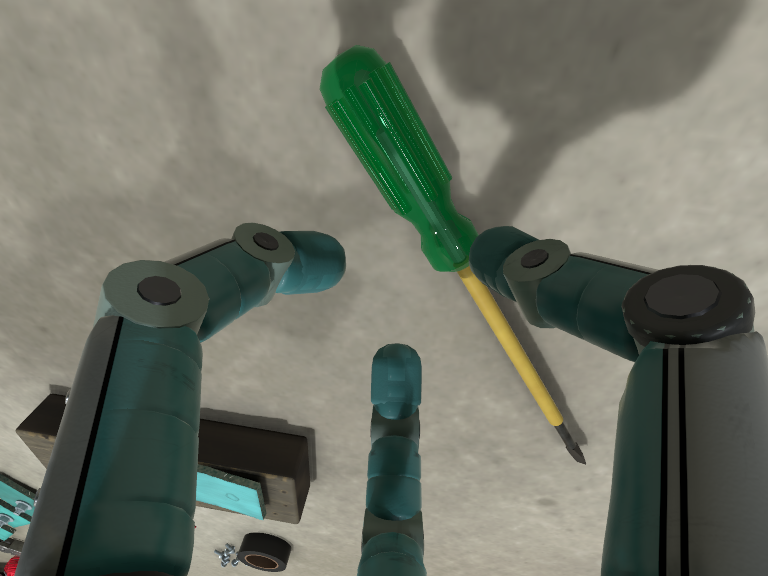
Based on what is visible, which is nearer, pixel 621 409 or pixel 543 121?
pixel 621 409

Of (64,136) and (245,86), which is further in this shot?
(64,136)

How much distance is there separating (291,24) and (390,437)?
0.488 feet

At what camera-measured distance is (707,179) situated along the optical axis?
0.160 meters

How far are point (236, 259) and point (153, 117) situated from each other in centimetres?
12.4

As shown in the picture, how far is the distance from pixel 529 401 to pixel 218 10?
249mm

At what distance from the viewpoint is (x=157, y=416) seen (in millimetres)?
58

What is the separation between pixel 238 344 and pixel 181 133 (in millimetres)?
130

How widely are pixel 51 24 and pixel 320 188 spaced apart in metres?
0.118

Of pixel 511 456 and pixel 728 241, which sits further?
pixel 511 456

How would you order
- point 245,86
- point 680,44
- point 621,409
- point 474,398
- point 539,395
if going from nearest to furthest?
point 621,409 < point 680,44 < point 245,86 < point 539,395 < point 474,398

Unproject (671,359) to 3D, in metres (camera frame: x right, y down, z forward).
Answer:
(0.043, 0.011, 0.061)

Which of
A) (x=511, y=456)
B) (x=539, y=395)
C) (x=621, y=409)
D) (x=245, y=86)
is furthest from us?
(x=511, y=456)

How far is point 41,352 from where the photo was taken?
29.1 cm

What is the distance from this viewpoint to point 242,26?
0.491ft

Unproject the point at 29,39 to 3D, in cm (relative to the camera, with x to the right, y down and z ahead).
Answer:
(-14.1, -9.9, 16.2)

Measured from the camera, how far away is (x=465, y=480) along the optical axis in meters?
0.317

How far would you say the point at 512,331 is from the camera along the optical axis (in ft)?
0.670

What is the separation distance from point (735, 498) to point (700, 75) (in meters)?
0.150

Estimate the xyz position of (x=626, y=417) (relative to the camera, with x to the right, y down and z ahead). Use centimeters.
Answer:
(3.6, 1.9, 6.1)

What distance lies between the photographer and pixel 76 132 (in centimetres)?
18.4

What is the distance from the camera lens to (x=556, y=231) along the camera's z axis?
18.1 centimetres

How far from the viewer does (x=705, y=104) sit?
0.474 feet
